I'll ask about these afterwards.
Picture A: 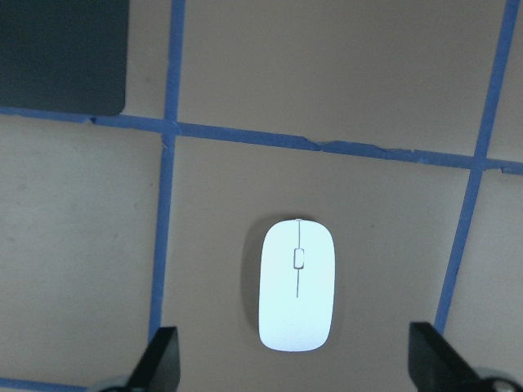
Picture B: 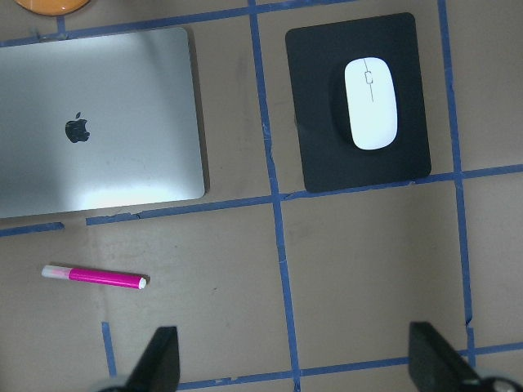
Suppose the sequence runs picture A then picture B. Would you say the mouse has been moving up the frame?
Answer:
Yes
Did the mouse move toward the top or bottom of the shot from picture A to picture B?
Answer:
Top
